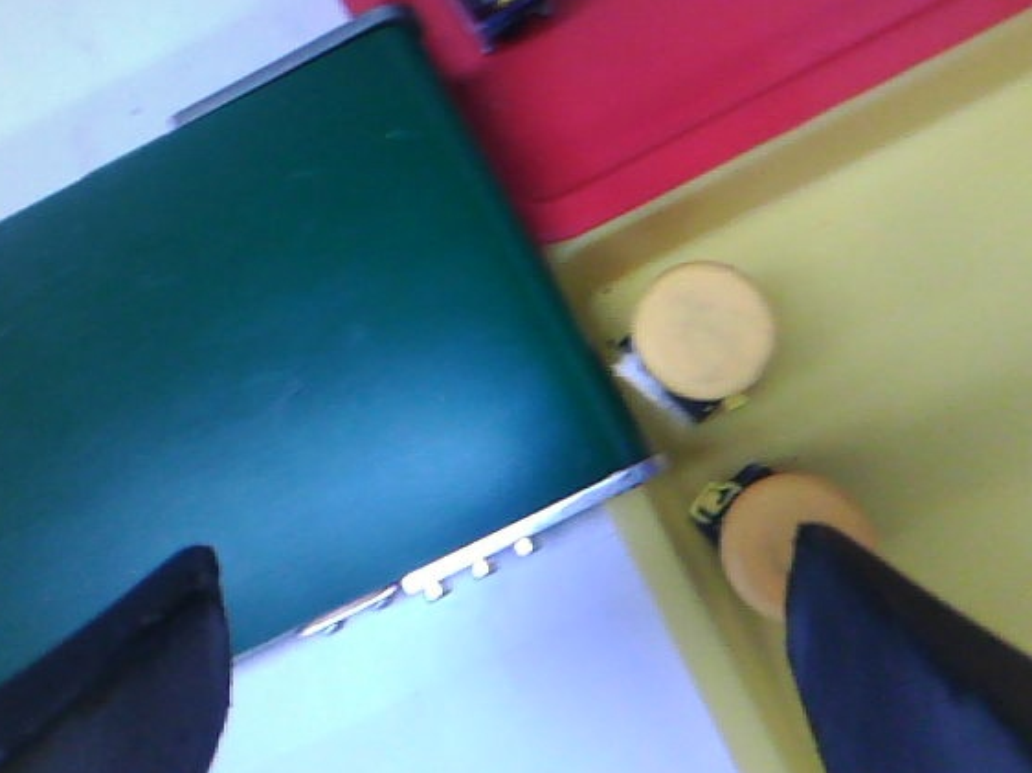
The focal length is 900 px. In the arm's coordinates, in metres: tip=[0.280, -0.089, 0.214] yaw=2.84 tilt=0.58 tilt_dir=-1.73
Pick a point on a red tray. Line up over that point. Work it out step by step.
Red tray: pixel (684, 50)
Spot straight below the gripper: (572, 577)
Gap right in the image: about 0.047 m
Gap up in the image: about 0.189 m
Image right, in the arm's axes = (cos(yaw), sin(yaw)) = (cos(2.84), sin(2.84)) = (-0.955, 0.297)
Image up, in the arm's axes = (-sin(yaw), cos(yaw)) = (-0.297, -0.955)
Move = gap right * image right + gap up * image up = 0.047 * (-0.955, 0.297) + 0.189 * (-0.297, -0.955) = (-0.101, -0.167) m
Target = tip + move = (0.280, -0.089) + (-0.101, -0.167) = (0.179, -0.256) m
Length of the move = sqrt((-0.101)^2 + (-0.167)^2) = 0.195 m
Lined up before the move (within 0.02 m)? 0.195 >= 0.02, so no
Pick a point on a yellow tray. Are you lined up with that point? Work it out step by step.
Yellow tray: pixel (909, 228)
Spot straight below the gripper: (572, 577)
Gap right in the image: about 0.121 m
Gap up in the image: about 0.117 m
Image right, in the arm's axes = (cos(yaw), sin(yaw)) = (cos(2.84), sin(2.84)) = (-0.955, 0.297)
Image up, in the arm's axes = (-sin(yaw), cos(yaw)) = (-0.297, -0.955)
Move = gap right * image right + gap up * image up = 0.121 * (-0.955, 0.297) + 0.117 * (-0.297, -0.955) = (-0.150, -0.076) m
Target = tip + move = (0.280, -0.089) + (-0.150, -0.076) = (0.130, -0.165) m
Length of the move = sqrt((-0.150)^2 + (-0.076)^2) = 0.168 m
Lined up (within 0.02 m)? 0.168 >= 0.02, so no
